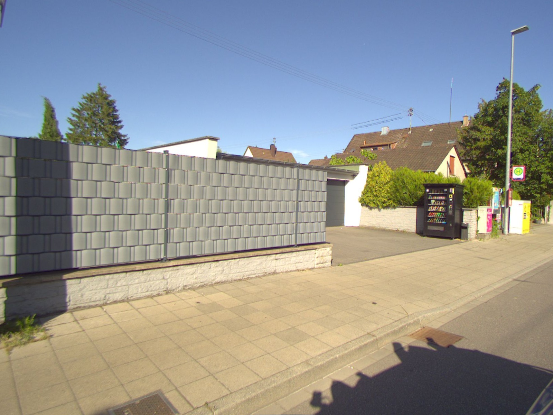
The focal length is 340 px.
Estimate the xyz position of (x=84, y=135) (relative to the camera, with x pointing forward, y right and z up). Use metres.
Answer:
(55.36, -30.10, 10.97)

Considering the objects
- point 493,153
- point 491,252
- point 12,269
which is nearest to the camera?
point 12,269

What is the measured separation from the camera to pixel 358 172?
16019mm

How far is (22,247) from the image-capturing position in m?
3.84

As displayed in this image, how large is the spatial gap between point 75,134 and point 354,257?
57869 millimetres

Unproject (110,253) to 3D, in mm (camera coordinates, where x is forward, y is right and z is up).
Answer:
(4388, -2065, -548)

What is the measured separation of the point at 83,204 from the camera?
418cm

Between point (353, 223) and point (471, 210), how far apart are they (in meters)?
5.31

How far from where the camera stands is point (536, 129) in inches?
818

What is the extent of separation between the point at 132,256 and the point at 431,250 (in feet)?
26.2

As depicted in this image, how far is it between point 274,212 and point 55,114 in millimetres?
16658

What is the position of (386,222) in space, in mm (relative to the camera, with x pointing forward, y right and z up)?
(15257, 4953, -639)

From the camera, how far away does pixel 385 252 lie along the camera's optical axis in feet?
28.6

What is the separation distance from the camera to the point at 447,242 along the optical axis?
35.8 ft

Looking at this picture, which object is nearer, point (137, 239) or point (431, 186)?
point (137, 239)

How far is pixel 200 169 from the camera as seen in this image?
16.9ft

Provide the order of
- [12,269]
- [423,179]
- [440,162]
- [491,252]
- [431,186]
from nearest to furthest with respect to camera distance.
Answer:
[12,269] < [491,252] < [431,186] < [423,179] < [440,162]

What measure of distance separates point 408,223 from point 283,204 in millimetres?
9985

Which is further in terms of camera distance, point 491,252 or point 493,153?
point 493,153

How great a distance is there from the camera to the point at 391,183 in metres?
15.0

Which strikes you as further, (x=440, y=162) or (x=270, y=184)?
(x=440, y=162)

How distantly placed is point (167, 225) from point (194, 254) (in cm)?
69

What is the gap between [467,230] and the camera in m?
12.2
